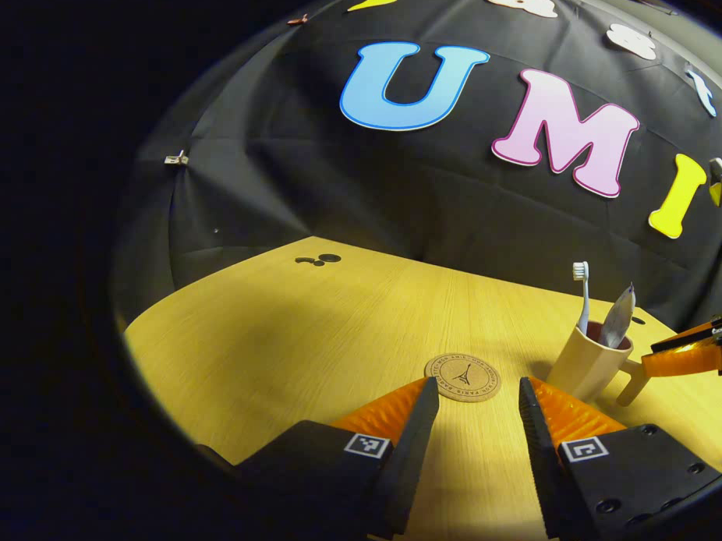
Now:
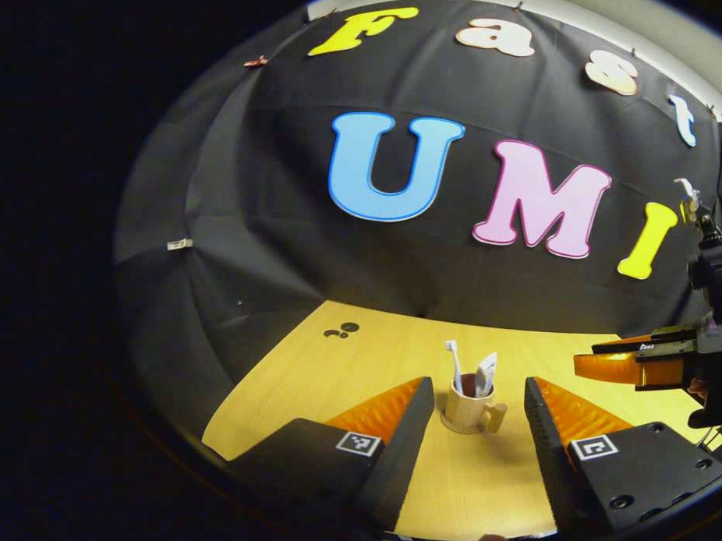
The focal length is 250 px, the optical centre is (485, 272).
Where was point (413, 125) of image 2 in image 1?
[439, 51]
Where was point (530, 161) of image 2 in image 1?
[556, 89]
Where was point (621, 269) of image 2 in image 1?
[652, 221]
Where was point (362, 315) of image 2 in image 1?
[348, 250]
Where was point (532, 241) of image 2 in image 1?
[558, 166]
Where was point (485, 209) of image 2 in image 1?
[507, 126]
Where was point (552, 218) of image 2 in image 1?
[580, 147]
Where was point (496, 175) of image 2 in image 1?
[520, 97]
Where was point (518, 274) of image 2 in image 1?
[540, 206]
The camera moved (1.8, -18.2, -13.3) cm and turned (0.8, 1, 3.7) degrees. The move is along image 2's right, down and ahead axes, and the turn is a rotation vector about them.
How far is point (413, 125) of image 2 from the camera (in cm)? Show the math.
In image 1: (439, 51)
Lens distortion: too large to triangulate
Depth ≈ 50.1 cm
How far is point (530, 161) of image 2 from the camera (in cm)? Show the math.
In image 1: (556, 89)
Lens distortion: too large to triangulate
Depth ≈ 58.9 cm
